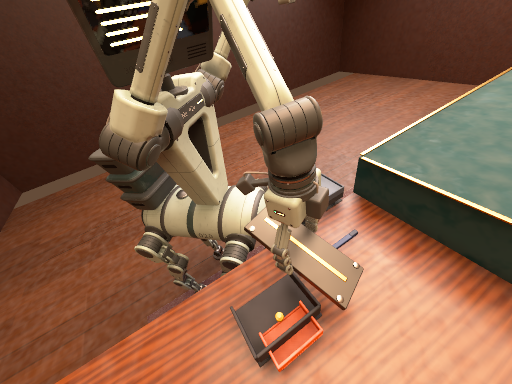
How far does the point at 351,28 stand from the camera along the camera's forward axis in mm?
3810

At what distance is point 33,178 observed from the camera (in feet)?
8.84

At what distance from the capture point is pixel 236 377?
0.37m

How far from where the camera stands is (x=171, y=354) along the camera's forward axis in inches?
16.33

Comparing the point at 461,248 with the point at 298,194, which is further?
the point at 461,248

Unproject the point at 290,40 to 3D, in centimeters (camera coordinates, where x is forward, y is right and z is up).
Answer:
(354.5, 58.6, 257.4)

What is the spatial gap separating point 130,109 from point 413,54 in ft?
14.25

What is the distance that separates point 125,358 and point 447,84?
4.35 metres

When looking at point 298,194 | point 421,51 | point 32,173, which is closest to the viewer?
point 298,194

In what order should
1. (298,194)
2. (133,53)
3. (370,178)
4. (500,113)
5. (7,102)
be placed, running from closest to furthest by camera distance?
(298,194)
(133,53)
(370,178)
(500,113)
(7,102)

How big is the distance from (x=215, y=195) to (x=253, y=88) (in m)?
0.55

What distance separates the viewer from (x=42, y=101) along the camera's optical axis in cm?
239.9

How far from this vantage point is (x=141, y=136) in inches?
16.62

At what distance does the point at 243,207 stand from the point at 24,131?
3235 mm

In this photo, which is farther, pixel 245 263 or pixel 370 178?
pixel 370 178

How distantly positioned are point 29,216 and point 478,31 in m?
5.66

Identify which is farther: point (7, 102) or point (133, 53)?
point (7, 102)

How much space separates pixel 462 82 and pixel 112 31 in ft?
13.73

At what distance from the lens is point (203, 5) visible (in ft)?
1.46

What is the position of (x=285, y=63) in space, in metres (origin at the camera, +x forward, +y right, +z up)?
(3.702, 0.523, 2.280)

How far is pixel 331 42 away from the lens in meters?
3.97

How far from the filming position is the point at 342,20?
12.681 feet

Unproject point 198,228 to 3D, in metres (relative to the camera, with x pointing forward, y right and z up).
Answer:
(0.810, -0.223, -0.142)
